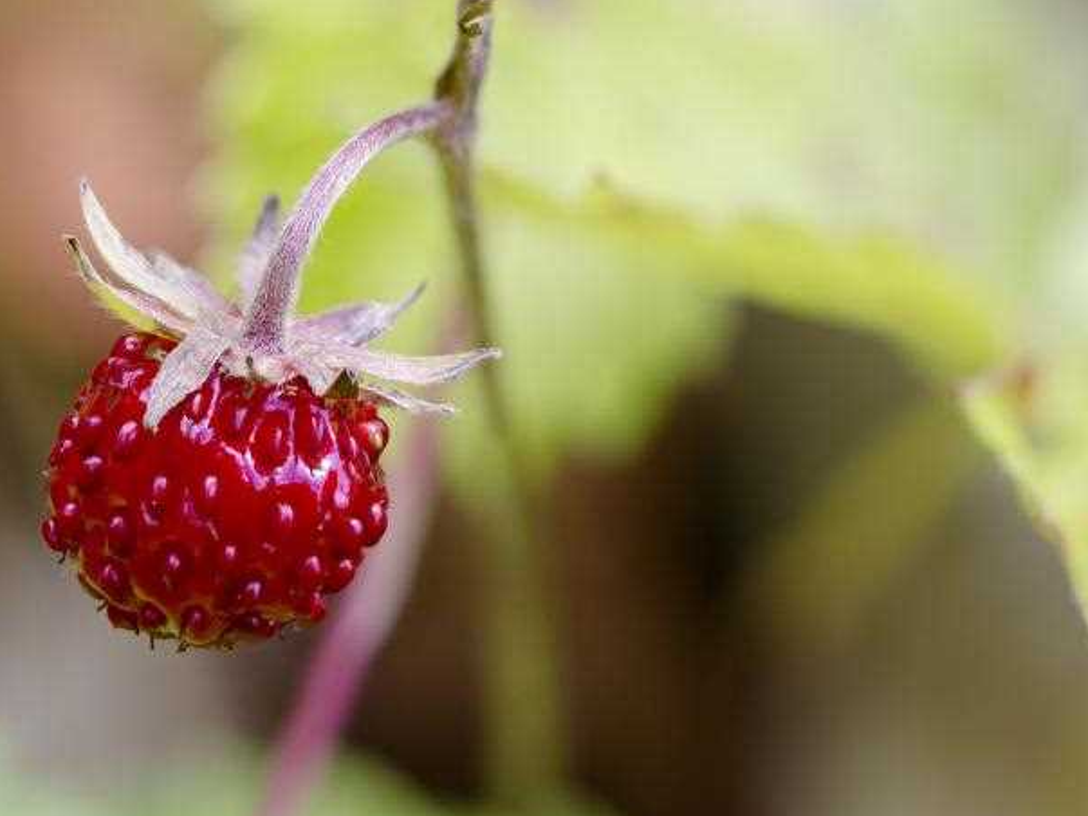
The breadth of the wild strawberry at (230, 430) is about 1.0 cm.
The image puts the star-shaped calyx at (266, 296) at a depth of 10.6 cm.
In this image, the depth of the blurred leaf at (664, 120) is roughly 14.6 cm.
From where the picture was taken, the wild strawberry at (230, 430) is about 10.7 cm away.
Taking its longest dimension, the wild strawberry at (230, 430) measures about 1.8 cm.
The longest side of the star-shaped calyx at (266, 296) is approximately 1.3 cm.
